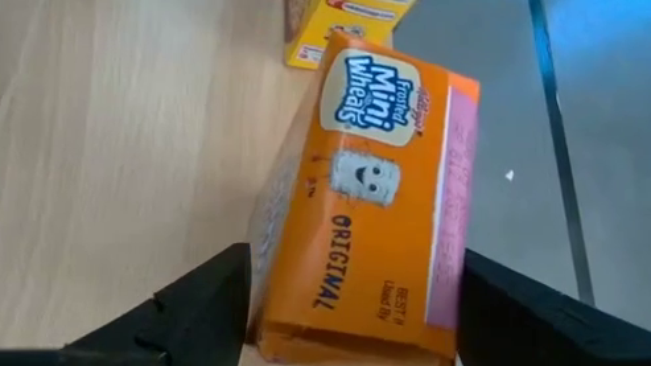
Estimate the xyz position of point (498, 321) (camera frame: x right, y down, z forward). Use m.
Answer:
(0.031, 0.025, 0.078)

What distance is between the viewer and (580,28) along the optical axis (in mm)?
2159

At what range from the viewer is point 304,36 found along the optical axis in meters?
0.215

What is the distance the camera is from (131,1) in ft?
0.721

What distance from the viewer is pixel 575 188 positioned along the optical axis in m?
1.762

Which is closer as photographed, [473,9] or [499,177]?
[499,177]

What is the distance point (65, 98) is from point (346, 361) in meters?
0.182

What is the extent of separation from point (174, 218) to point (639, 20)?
115.95 inches

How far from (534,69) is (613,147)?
0.492 m

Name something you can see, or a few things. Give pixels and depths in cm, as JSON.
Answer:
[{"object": "orange cereal box", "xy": [373, 212], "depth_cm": 8.5}]

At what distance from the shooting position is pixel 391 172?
8.8 centimetres

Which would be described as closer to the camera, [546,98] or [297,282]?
[297,282]

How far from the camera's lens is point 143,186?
7.51 inches

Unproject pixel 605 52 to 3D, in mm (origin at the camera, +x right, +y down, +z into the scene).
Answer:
(1383, -647, 2162)

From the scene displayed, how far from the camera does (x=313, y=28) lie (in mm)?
209

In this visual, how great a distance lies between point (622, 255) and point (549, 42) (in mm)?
999

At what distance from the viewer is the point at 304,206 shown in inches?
3.29

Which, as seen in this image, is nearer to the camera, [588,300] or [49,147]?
[49,147]
